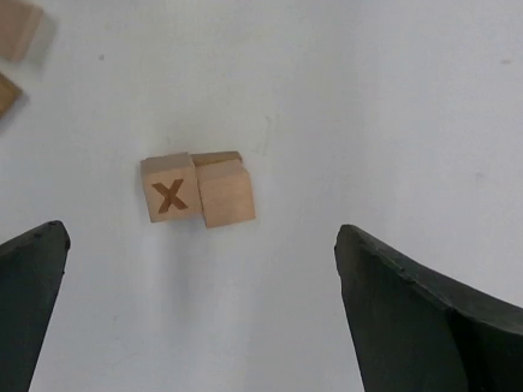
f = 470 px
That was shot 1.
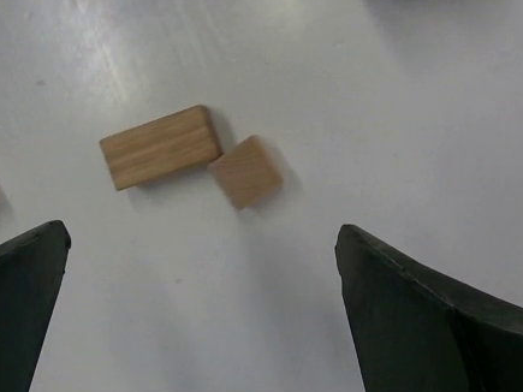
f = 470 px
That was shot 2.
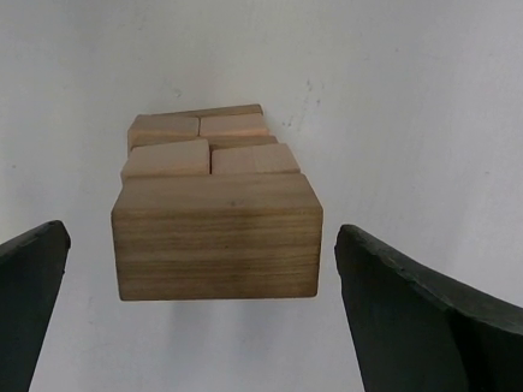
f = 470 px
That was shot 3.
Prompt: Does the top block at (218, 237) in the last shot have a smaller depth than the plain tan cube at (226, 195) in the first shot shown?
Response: Yep.

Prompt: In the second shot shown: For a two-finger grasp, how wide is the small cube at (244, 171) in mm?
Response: 33

